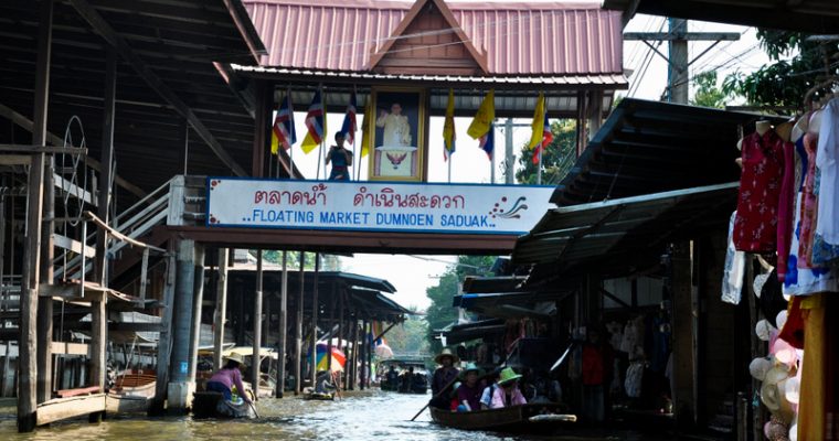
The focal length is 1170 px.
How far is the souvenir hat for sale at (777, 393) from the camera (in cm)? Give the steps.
Opposite edges: (781, 364), (787, 422)
Real size ~ 37.5 cm
Size in pixels = sqrt((787 - 781)**2 + (422 - 364)**2) = 58 px
Distance = focal length * real size / size in pixels = 1170 * 37.5 / 58 = 756.5 cm
